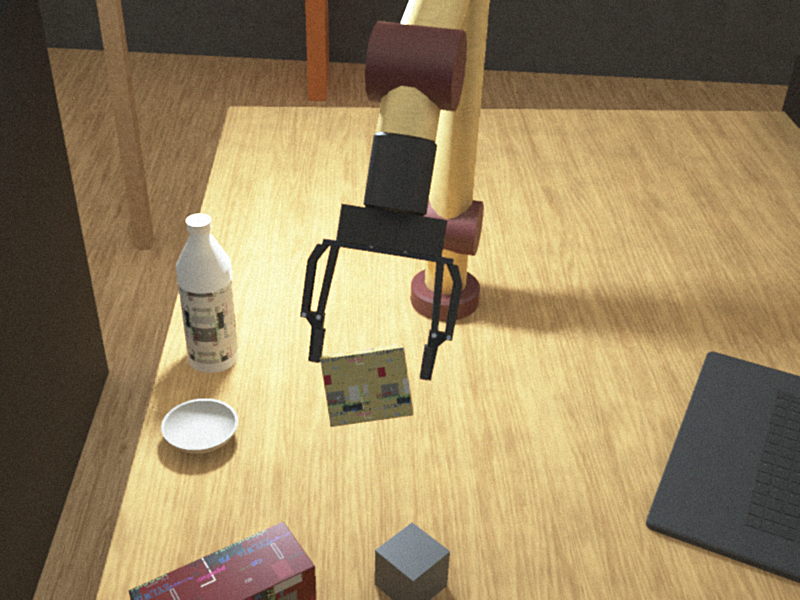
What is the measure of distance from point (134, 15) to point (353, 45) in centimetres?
95.1

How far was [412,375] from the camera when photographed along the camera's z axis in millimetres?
1302

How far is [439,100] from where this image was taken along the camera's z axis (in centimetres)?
92.6

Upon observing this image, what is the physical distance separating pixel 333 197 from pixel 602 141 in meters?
0.582

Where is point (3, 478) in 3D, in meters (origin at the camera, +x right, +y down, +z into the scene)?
(-0.702, 0.316, 1.700)

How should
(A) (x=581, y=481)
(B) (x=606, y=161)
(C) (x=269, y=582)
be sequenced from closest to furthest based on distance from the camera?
(C) (x=269, y=582), (A) (x=581, y=481), (B) (x=606, y=161)

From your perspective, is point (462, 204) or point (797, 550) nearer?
point (797, 550)

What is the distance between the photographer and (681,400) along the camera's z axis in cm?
127.4

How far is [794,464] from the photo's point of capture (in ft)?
3.812

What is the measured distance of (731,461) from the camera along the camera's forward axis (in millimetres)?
1165

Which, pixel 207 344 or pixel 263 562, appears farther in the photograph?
pixel 207 344

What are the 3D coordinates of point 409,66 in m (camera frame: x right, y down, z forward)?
(0.009, -0.222, 0.913)

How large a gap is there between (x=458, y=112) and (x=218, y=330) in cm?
42.3

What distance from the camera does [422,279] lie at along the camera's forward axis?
1.432 m

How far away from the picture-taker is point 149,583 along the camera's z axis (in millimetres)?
887

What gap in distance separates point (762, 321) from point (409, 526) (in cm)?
70.3

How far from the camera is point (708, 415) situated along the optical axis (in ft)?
4.044
